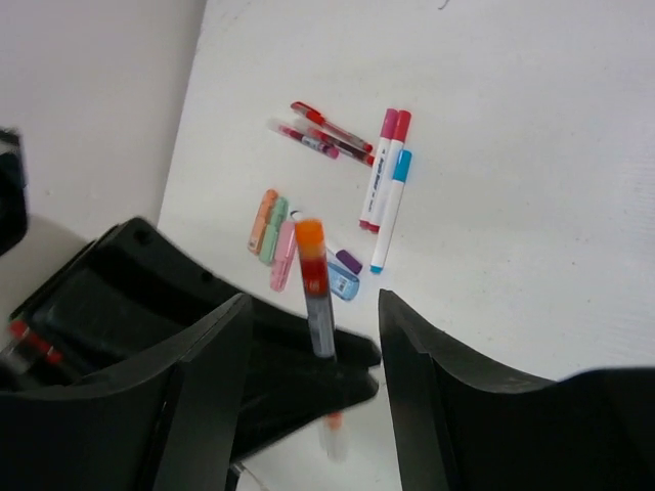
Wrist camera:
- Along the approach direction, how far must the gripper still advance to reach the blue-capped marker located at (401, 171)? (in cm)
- It's 22.6cm.
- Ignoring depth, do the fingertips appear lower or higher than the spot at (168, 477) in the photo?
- The fingertips are higher in the photo.
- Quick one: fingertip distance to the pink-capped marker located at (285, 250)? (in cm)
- I estimate 34.0cm.
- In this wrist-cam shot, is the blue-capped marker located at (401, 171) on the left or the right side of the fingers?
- From what I can see, right.
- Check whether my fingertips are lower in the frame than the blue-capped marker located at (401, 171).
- Yes.
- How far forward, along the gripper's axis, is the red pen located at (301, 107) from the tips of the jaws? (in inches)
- Roughly 14.7in.
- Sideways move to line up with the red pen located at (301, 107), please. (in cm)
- About 2.8cm left.
